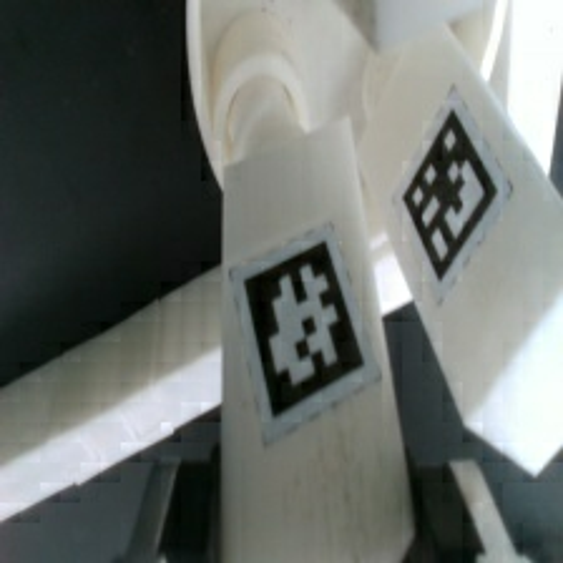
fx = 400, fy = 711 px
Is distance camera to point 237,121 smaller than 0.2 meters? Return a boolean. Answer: True
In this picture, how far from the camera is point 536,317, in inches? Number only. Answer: 3.6
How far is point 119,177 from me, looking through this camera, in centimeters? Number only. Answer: 16.4
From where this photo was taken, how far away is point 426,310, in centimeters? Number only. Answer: 11.6
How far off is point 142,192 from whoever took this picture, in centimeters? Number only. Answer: 16.8
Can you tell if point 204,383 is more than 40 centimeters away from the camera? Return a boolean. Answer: False
